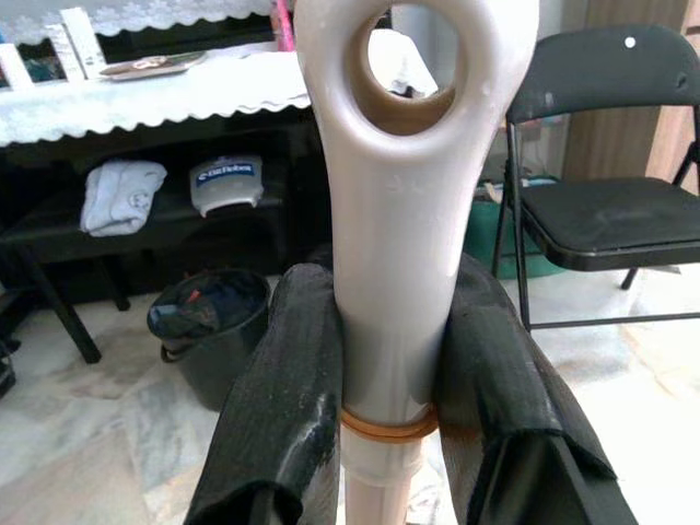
[INFO] the point at (80, 60) depth (from camera) (mm): 1023
[INFO] the point at (667, 454) range from camera (mm): 854
[INFO] distance between the point at (80, 60) and the point at (667, 454) (mm): 1498
[INFO] measured depth of the point at (67, 23) (mm): 981
